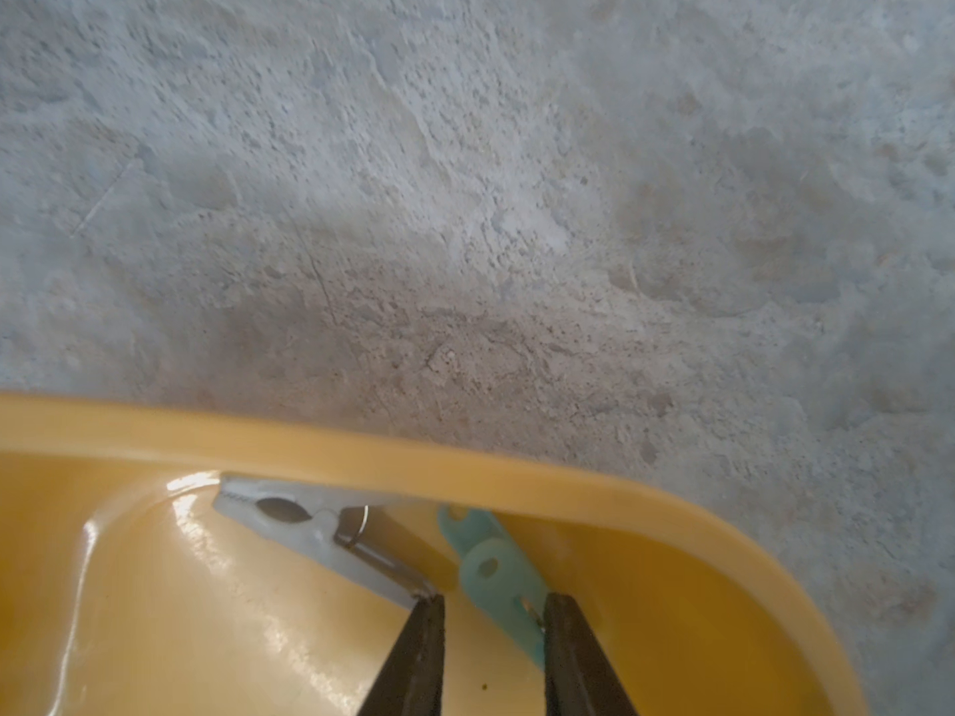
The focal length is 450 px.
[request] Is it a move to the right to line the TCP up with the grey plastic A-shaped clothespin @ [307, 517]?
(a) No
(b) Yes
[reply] (a) No
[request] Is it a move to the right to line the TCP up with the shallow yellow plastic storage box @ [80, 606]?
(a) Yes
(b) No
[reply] (b) No
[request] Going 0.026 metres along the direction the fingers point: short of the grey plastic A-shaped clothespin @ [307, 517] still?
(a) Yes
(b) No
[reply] (b) No
